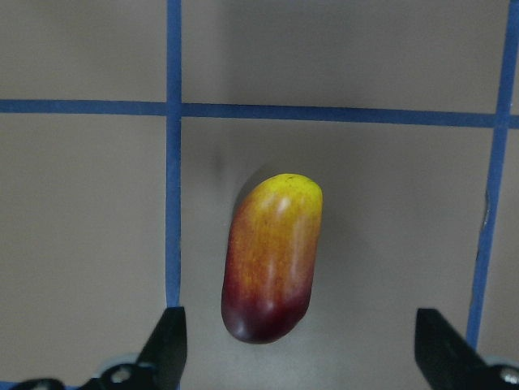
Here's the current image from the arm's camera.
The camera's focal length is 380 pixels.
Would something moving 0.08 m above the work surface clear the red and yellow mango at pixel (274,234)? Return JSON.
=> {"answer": true}
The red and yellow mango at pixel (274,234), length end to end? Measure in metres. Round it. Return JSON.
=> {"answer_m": 0.12}
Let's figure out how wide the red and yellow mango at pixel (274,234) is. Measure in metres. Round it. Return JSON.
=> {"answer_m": 0.06}
